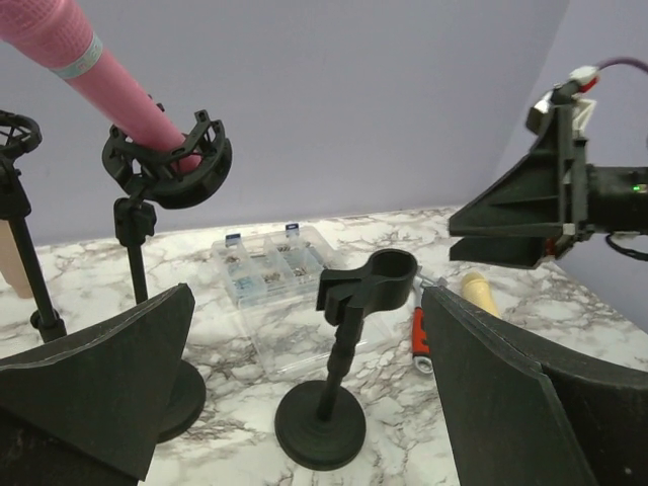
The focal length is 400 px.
Q1. Suppose a depth-based mist overlay is applied to the picture. Which of the beige microphone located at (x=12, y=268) or the mic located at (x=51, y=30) would be hidden more by the mist?
a) the beige microphone b) the mic
A1. a)

Q2. Suppose a person claims the mic is closer to the lens than the beige microphone. Is that person wrong or right?
a) right b) wrong
A2. a)

Q3. Sweeping sideways from the photo's centre, which direction gets you to the stand located at (x=23, y=136) before you hit the edge, right or left?
a) left b) right
A3. a)

